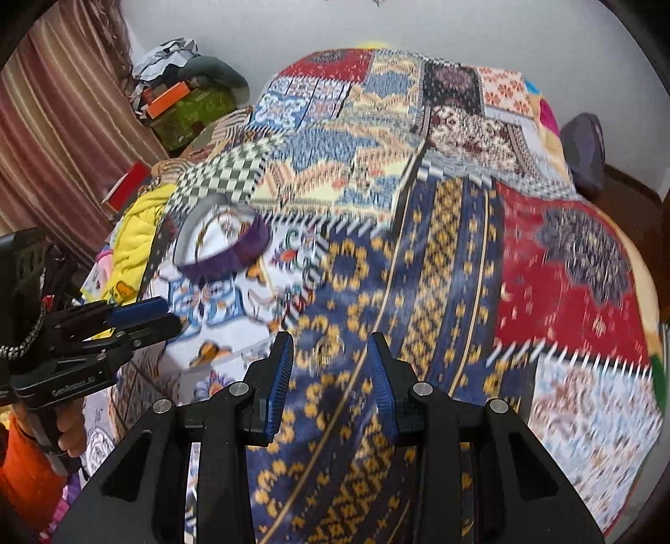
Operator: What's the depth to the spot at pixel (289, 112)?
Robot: 49.2 cm
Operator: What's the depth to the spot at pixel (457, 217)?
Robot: 18.5 cm
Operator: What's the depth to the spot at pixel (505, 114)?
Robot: 36.7 cm
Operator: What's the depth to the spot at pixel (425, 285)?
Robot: 18.7 cm
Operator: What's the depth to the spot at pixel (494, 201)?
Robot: 17.8 cm
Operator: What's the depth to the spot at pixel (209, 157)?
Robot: 55.8 cm
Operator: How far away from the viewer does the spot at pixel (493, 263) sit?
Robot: 17.0 cm
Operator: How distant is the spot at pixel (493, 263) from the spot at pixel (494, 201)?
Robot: 5.5 cm
